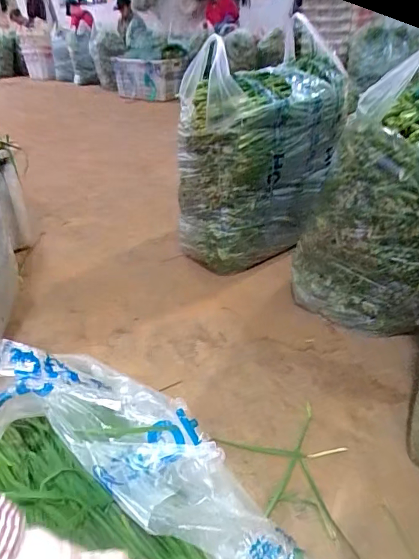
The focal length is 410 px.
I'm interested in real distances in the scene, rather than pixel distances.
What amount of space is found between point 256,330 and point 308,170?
52.1cm

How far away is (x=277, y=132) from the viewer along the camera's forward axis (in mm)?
1095

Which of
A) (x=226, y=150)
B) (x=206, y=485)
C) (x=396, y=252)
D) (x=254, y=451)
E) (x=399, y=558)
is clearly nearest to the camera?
(x=206, y=485)

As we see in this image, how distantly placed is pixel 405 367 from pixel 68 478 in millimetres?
765

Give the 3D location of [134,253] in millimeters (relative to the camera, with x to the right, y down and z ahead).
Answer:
(-276, -96, 1513)

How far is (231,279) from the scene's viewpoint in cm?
134.6

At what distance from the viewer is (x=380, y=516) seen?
2.235ft

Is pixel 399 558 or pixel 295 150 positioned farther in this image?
pixel 295 150

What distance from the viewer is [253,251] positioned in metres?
1.324

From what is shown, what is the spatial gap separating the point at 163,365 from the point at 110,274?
50.0 centimetres

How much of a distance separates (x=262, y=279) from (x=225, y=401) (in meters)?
0.542

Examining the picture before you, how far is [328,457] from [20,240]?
1307 millimetres

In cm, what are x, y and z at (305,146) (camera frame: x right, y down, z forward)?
(27.8, -38.3, 119.1)

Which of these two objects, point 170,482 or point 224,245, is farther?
point 224,245

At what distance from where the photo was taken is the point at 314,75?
1157 millimetres

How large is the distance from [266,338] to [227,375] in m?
0.175

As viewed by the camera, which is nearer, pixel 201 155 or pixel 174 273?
pixel 201 155

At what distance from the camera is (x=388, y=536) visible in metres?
0.656

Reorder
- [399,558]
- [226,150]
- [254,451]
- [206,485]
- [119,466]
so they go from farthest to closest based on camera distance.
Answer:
[226,150] → [254,451] → [399,558] → [206,485] → [119,466]

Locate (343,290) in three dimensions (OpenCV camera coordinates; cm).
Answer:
(34.3, 2.7, 105.5)

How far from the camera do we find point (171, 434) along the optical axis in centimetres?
49.1

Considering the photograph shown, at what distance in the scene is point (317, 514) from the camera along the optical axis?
0.689m

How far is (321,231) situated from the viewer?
1.023 meters
